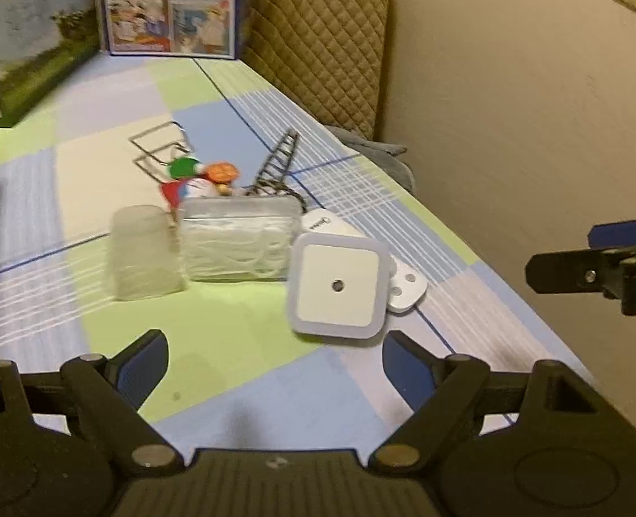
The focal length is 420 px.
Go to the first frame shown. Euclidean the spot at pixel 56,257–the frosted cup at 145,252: 8.0 centimeters.
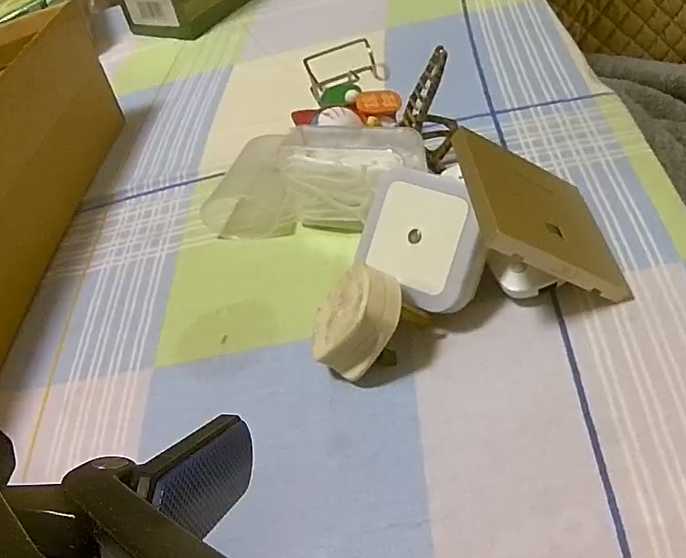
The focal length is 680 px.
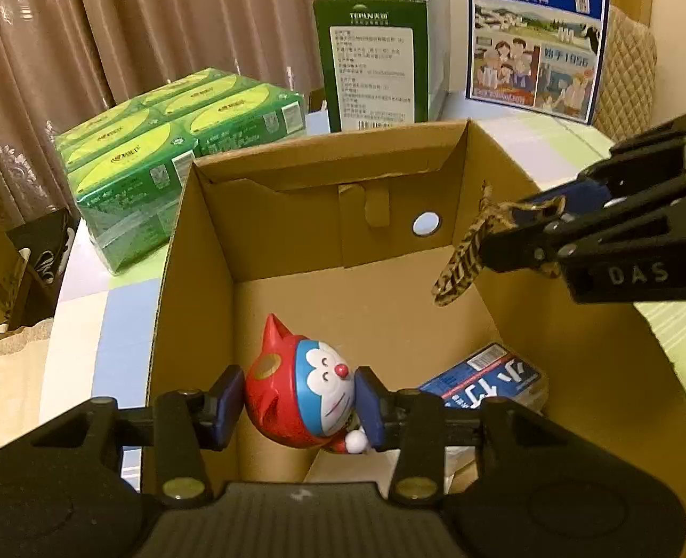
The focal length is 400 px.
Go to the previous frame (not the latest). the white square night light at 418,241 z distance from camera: 33.6 centimeters.
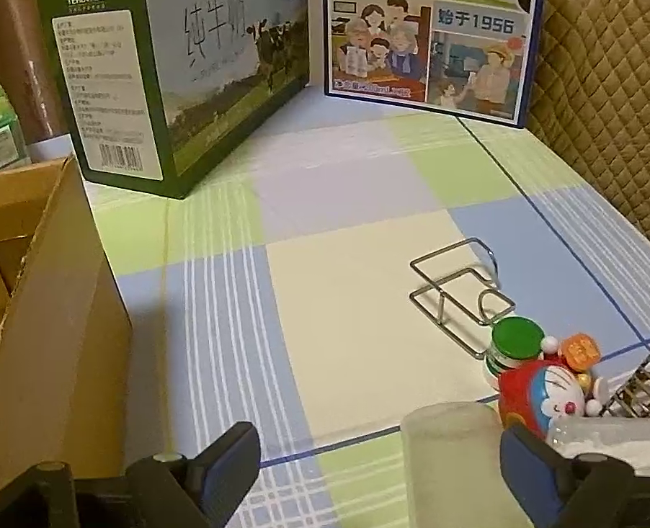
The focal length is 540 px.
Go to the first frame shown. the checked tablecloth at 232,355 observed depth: 26.5 centimeters.
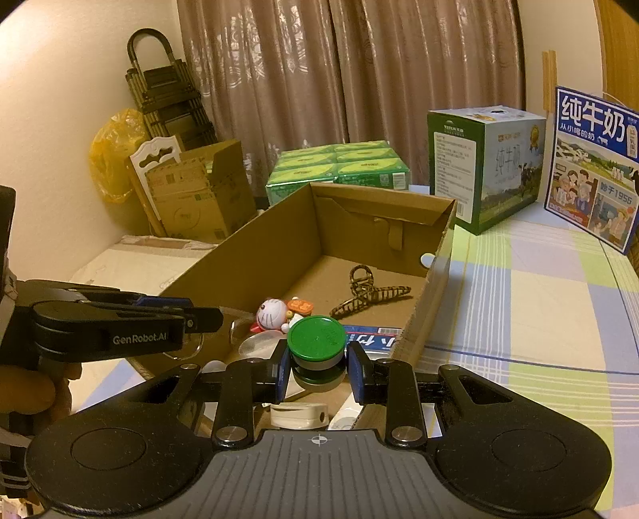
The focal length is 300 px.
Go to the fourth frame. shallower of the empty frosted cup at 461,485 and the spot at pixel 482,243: The empty frosted cup at 461,485.
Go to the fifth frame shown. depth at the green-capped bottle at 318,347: 12.8 centimeters.
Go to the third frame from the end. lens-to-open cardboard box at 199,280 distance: 23.7 centimeters.
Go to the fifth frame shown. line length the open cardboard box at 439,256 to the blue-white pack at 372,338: 10.6 centimeters.
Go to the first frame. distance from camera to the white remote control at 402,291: 29.8 centimeters.
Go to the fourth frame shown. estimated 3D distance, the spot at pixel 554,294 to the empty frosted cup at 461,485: 16.2 centimeters.
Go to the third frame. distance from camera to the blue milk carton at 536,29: 47.0 centimeters.
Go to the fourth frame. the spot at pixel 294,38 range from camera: 56.0 centimeters.
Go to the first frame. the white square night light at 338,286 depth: 26.5 centimeters.
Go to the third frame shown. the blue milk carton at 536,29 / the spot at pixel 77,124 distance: 140.2 centimeters.
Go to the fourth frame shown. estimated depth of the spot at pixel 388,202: 43.1 centimeters.
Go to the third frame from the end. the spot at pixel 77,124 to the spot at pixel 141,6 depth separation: 20.2 centimeters.
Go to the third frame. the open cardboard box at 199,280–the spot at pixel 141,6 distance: 119.5 centimeters.
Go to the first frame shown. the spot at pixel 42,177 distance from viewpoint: 35.7 centimeters.
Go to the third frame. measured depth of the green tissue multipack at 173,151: 33.9 centimeters.
